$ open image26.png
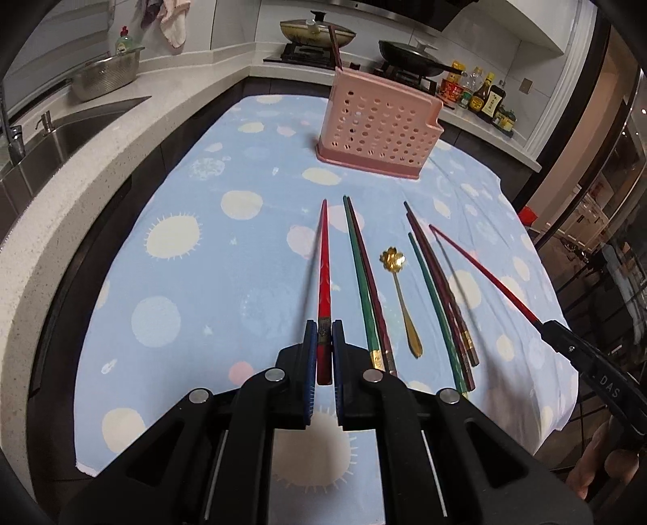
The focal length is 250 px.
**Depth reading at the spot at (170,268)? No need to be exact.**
about 20 cm

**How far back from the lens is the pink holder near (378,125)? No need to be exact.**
about 31 cm

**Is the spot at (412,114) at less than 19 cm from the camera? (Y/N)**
N

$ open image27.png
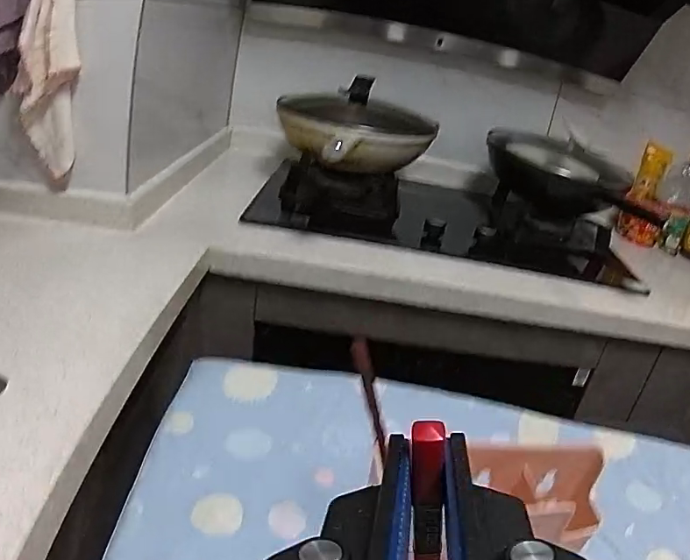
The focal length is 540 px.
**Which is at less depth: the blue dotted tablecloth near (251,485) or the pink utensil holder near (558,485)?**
the pink utensil holder

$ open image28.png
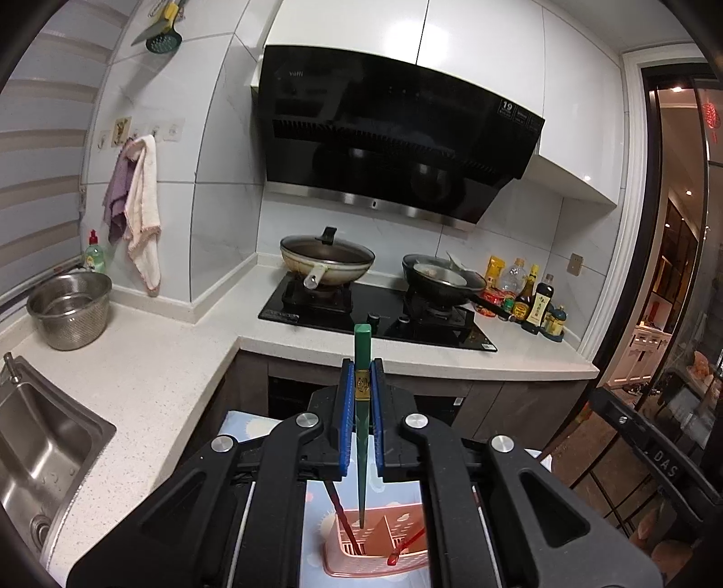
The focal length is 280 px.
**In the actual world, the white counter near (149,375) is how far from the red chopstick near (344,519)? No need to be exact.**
about 46 cm

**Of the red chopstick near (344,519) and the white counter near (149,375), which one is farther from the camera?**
the white counter

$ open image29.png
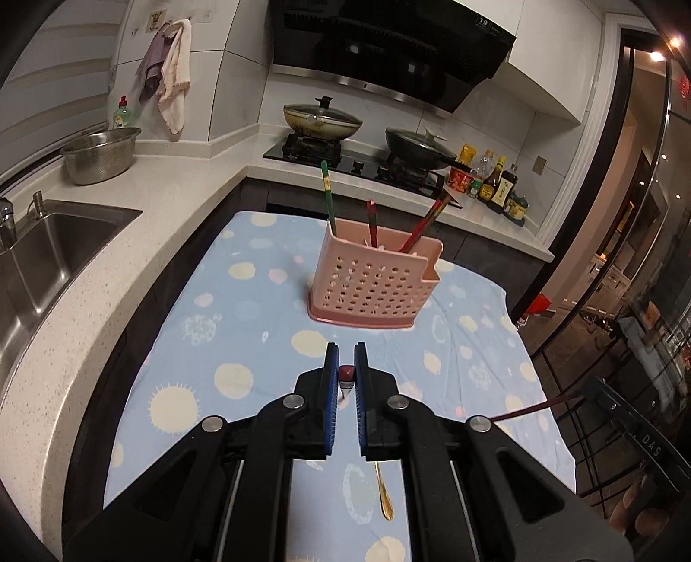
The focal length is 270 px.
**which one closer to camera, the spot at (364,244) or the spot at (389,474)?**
the spot at (389,474)

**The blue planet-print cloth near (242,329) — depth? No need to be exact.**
about 35 cm

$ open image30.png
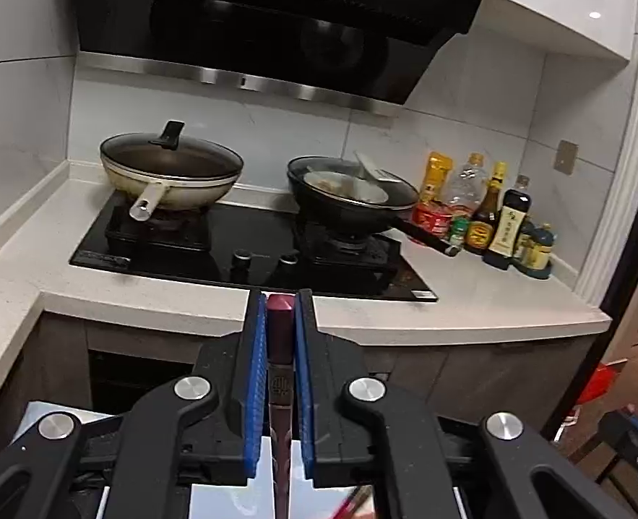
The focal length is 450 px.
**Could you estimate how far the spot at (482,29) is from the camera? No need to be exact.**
about 119 cm

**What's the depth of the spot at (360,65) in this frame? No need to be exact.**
about 104 cm

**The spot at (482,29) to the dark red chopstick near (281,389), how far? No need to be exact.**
about 140 cm

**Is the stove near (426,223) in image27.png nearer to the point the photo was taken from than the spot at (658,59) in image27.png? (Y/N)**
Y

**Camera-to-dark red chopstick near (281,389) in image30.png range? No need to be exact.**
about 12 cm

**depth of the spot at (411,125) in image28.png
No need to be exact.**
about 71 cm

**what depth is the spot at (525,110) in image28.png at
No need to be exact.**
about 62 cm

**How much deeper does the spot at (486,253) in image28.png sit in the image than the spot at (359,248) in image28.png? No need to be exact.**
about 29 cm

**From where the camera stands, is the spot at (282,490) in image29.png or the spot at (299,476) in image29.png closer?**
the spot at (282,490) in image29.png

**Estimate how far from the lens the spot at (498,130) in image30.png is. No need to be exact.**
about 135 cm

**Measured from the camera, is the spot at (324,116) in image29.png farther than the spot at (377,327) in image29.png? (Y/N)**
Y

